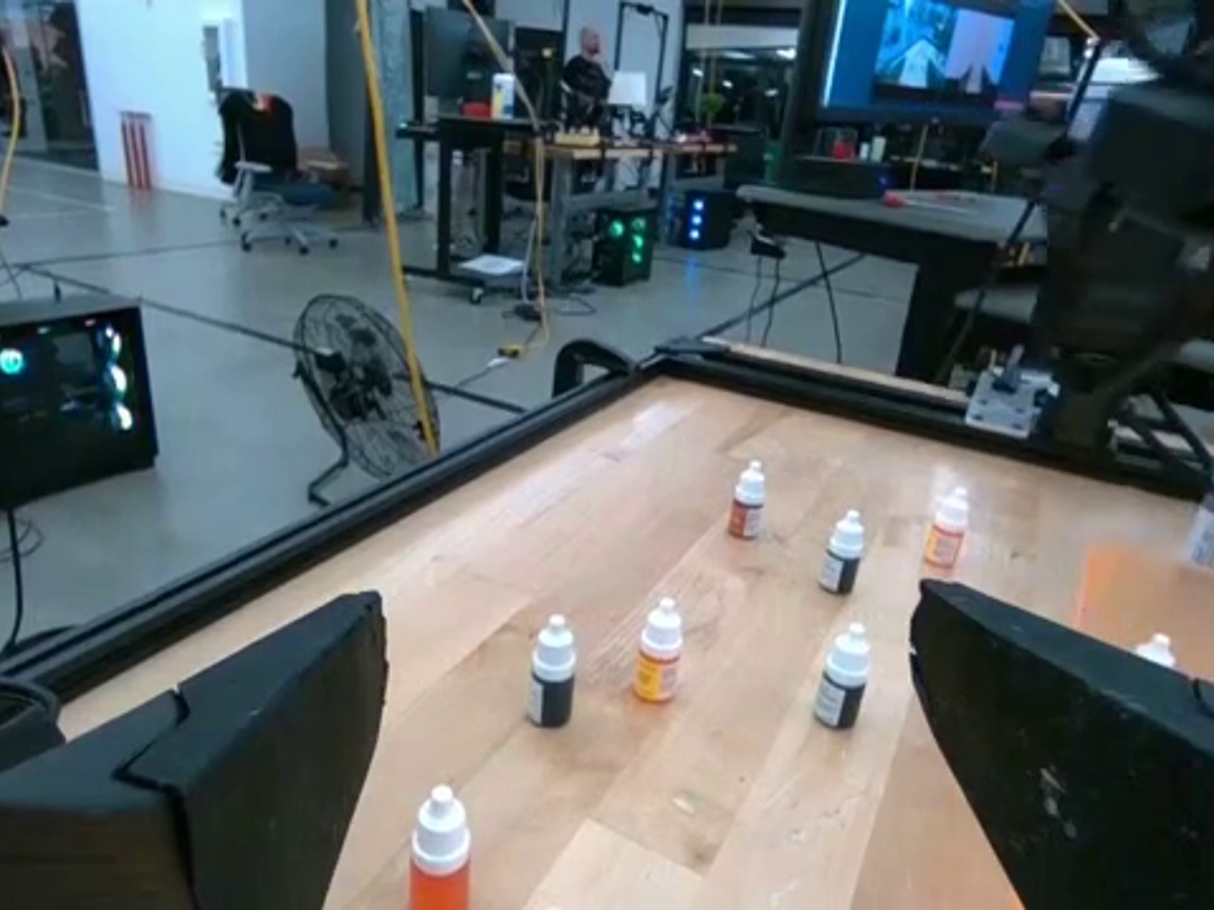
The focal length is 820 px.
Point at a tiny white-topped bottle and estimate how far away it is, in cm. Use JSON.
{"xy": [846, 547], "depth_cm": 45.9}
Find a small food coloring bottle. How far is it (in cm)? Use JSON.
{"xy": [658, 640], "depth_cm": 36.0}
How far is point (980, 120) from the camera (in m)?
1.370
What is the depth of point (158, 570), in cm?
176.1
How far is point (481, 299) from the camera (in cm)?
379.7
